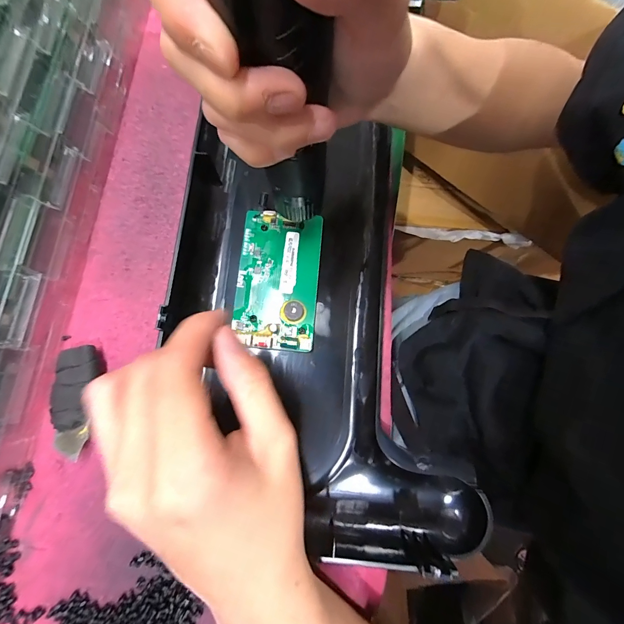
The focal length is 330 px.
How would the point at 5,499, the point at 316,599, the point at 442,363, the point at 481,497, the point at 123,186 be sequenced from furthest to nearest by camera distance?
1. the point at 442,363
2. the point at 123,186
3. the point at 5,499
4. the point at 481,497
5. the point at 316,599

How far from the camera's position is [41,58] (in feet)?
0.748

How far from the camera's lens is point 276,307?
24.6 centimetres

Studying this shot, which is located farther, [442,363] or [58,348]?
[442,363]

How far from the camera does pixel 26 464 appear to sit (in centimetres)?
23.1

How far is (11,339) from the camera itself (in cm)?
21.8

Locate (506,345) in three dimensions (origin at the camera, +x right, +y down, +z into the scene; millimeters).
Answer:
(209, 36, 355)

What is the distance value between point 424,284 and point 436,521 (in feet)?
2.178

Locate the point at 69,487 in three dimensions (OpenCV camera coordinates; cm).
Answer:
(-16.5, 11.9, 22.5)

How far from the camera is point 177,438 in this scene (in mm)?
114

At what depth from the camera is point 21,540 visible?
0.719 feet

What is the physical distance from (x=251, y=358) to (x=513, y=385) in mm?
302

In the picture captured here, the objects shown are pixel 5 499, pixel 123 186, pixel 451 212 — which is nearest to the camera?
pixel 5 499

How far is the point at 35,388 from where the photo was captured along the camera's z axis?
0.240 metres

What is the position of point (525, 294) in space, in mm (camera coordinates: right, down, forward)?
(250, -20, 388)

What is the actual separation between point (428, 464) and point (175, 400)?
0.556 ft

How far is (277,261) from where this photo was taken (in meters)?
0.254

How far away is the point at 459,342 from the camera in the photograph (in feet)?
1.271

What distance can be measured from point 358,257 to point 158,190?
0.573 ft

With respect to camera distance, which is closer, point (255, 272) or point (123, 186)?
point (255, 272)

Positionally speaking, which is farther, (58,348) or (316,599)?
(58,348)

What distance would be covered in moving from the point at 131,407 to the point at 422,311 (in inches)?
15.67

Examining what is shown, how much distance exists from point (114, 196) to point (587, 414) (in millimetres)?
407
